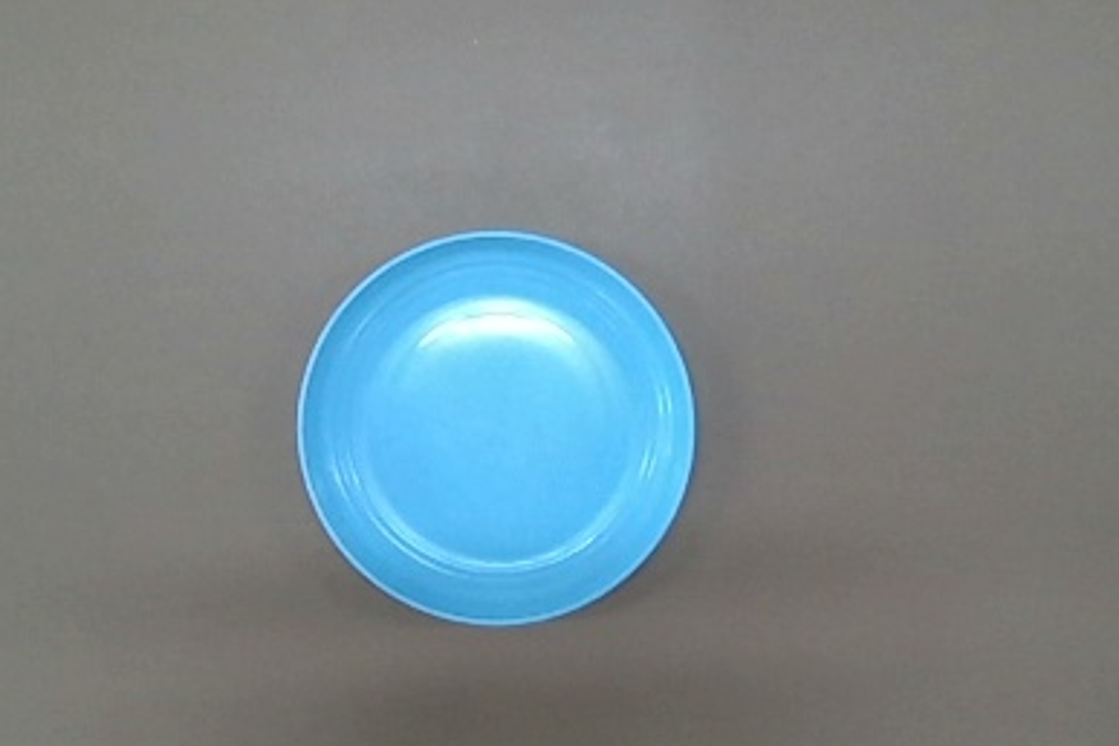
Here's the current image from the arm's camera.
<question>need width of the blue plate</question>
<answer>19.7 cm</answer>
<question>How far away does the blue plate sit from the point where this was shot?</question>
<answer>57.5 cm</answer>
